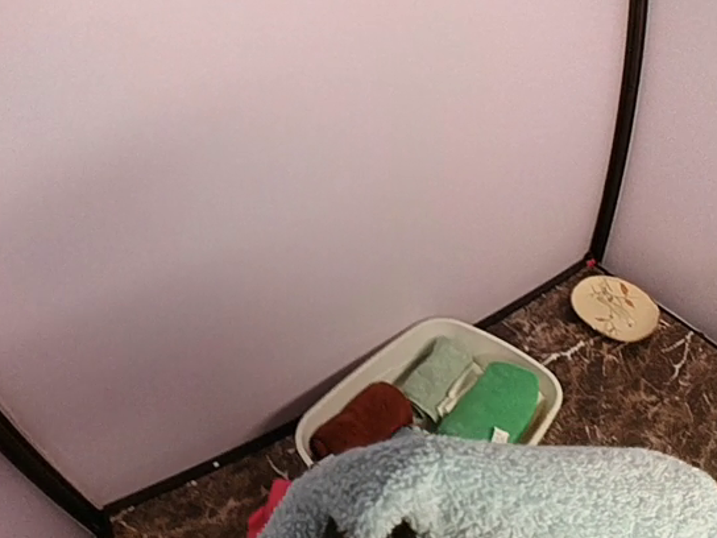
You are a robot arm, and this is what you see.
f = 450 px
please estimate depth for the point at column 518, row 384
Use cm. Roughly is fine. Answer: Roughly 61 centimeters from the viewpoint.
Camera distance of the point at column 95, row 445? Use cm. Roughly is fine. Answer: Looks like 53 centimeters.
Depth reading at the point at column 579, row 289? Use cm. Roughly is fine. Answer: It's 87 centimeters away.
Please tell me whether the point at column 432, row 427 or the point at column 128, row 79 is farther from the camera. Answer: The point at column 432, row 427 is the farther one.
